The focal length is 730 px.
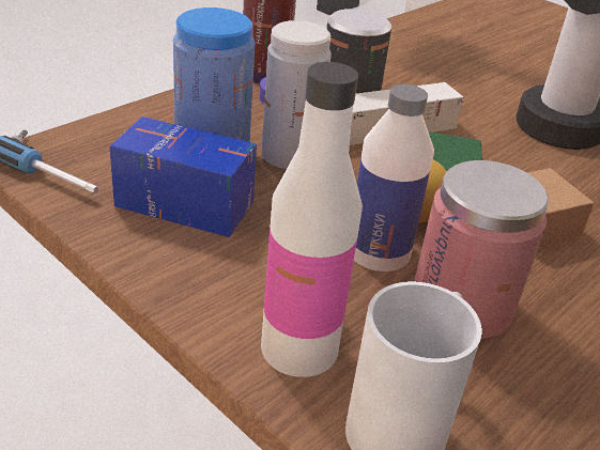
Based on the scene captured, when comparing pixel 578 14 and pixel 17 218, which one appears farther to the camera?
pixel 578 14

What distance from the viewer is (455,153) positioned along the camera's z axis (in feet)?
2.540

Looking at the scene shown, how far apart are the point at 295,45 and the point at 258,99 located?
0.709 feet

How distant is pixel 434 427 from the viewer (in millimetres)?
454

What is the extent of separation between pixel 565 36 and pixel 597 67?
0.163 ft

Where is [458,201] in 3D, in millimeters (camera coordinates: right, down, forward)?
(114, -17, 529)

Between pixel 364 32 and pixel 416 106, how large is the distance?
26.9 centimetres

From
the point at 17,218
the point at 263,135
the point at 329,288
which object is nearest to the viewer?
the point at 329,288

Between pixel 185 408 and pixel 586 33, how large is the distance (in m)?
1.077

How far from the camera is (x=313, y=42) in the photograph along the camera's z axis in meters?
0.684

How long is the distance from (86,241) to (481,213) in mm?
345

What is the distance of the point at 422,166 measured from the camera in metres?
0.590

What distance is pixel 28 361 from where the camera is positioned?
1.576 metres

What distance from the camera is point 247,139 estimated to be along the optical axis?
2.488 ft

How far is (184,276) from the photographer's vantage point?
62.1 centimetres

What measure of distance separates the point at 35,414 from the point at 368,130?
1.014 metres

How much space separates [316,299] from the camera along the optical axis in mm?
497

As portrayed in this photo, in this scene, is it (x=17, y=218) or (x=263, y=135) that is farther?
(x=263, y=135)

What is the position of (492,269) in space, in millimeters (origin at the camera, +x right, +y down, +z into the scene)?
(142, 33, 539)

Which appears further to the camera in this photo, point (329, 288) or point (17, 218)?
point (17, 218)

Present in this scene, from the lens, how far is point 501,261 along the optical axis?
53.5 cm

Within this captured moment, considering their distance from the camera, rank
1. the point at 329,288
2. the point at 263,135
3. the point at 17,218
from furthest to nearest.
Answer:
the point at 263,135 > the point at 17,218 > the point at 329,288

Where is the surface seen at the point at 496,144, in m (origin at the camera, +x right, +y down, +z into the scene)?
(0.230, -0.094, 0.852)
